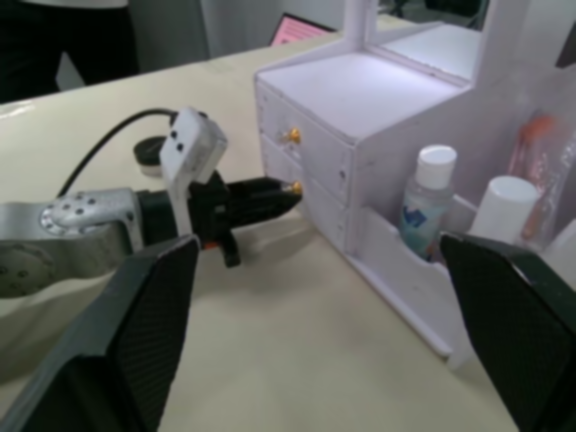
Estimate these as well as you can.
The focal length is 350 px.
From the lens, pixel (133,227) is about 0.253 m away.
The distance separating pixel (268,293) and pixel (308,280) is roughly 0.033 m.
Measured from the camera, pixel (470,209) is 0.227 m away.
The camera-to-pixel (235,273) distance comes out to 0.290 m.
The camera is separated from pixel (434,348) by 0.231 m.
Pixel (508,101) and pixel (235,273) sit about 0.254 m from each other.
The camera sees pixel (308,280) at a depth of 0.281 m.
